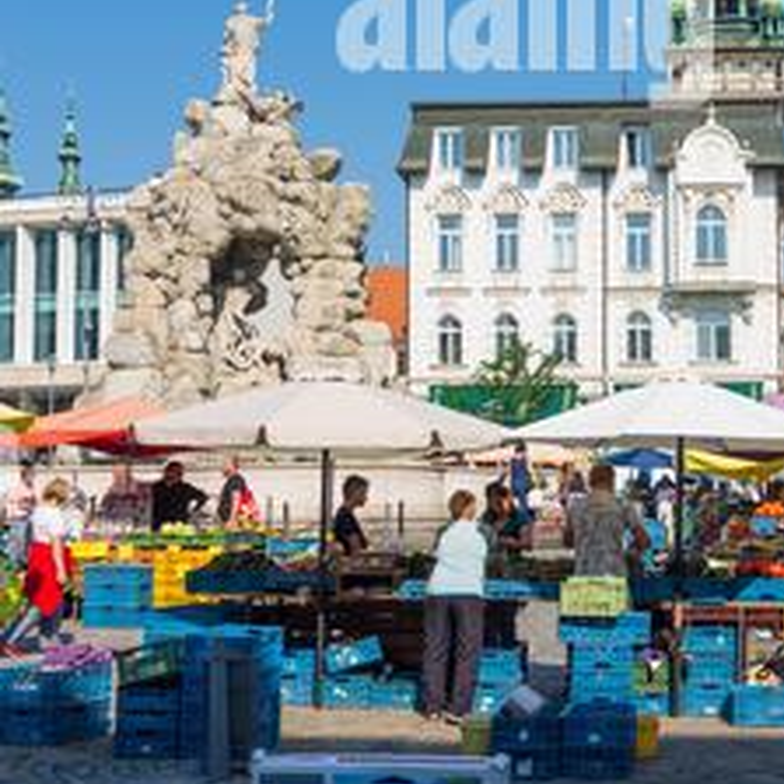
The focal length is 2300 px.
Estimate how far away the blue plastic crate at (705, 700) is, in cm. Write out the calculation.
Edge pixels: (680, 700), (727, 700)
Actual size ≈ 32.4 cm
Size in the image = 727 - 680 = 47 px
Distance = focal length × actual size / size in the image = 2300 × 32.4 / 47 = 1585.5 cm
